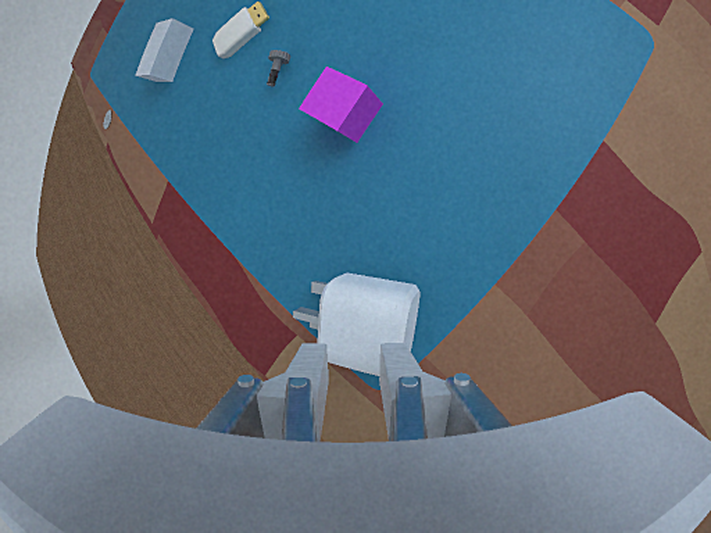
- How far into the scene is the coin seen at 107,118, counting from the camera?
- About 0.266m from the camera.
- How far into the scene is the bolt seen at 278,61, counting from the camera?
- About 0.163m from the camera.
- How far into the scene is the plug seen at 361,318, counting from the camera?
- About 0.136m from the camera.
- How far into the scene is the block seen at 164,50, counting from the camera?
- About 0.187m from the camera.
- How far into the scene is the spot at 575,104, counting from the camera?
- About 0.116m from the camera.
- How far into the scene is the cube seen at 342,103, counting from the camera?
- About 0.135m from the camera.
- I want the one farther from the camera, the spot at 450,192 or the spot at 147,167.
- The spot at 147,167 is the farther one.
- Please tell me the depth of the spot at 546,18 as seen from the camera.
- It's roughly 0.109m from the lens.
